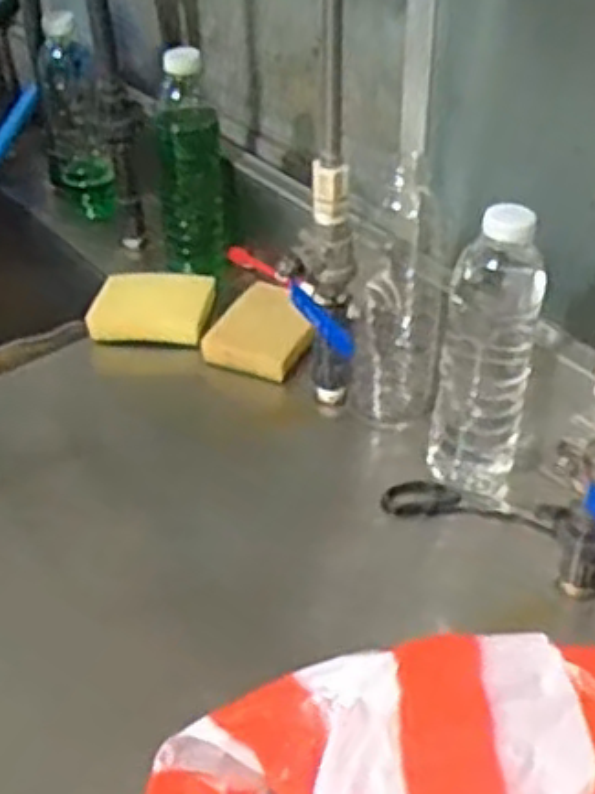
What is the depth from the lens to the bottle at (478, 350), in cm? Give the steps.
Edge pixels: (513, 202), (461, 489)
True size across the line of sight ≈ 19.6 cm
Size in the image = √((513 − 461)² + (489 − 202)²) = 292 px
Focal length ≈ 1080 px
Distance = focal length × true size / size in the image = 1080 × 19.6 / 292 = 72.5 cm
